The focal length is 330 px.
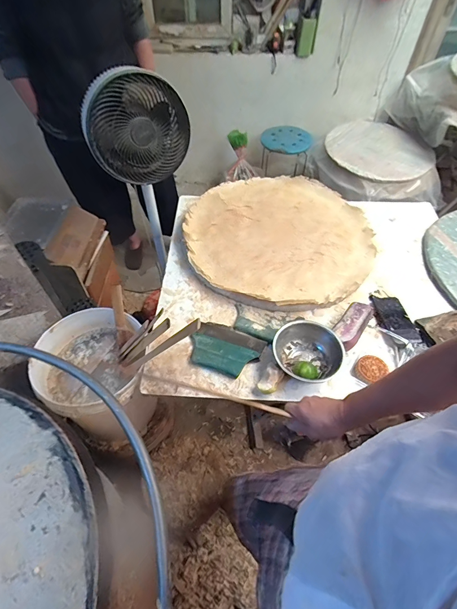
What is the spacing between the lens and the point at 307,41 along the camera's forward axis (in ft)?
6.04

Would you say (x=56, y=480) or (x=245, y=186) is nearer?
(x=56, y=480)

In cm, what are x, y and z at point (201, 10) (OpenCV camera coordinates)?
(-14.9, -160.7, 178.0)

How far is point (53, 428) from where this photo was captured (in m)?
0.54

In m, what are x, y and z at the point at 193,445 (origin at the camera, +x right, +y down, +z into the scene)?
(-0.119, 0.482, 1.115)

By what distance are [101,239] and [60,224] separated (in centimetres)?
17.2

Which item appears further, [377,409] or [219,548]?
[219,548]

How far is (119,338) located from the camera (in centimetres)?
92.9

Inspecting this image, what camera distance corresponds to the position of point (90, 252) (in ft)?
4.49

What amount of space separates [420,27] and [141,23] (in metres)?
1.53

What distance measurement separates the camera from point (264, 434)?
1332 millimetres

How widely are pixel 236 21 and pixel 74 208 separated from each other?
143.8 cm

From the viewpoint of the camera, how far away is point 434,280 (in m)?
0.99

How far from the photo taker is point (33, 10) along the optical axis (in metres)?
1.04

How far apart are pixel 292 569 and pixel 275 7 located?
2414 mm

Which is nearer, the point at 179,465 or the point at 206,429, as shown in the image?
the point at 179,465

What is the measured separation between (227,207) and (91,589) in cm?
103.3

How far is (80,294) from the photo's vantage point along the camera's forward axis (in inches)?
48.47

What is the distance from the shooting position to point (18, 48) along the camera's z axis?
1139 millimetres

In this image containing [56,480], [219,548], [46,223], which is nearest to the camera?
[56,480]

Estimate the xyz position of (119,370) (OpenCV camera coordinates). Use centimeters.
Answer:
(-30.1, 18.2, 90.2)

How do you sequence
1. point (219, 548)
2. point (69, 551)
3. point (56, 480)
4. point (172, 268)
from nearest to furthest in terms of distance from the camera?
point (69, 551), point (56, 480), point (172, 268), point (219, 548)

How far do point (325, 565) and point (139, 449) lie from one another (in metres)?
0.37
